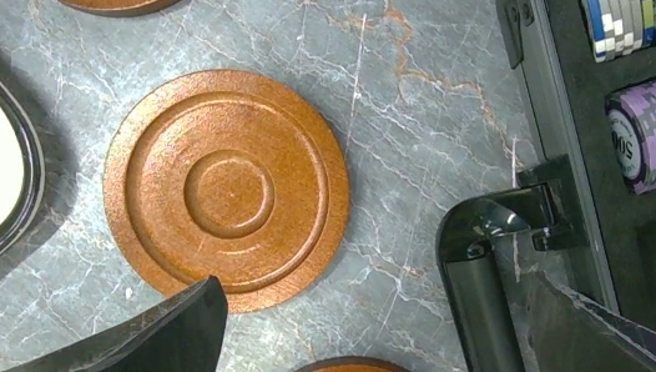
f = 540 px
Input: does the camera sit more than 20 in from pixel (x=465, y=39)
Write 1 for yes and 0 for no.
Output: 0
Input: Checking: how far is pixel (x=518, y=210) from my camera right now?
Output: 8.3 in
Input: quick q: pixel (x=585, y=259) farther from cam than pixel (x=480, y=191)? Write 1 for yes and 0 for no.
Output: 0
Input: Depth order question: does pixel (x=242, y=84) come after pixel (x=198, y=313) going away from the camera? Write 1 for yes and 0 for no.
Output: 1
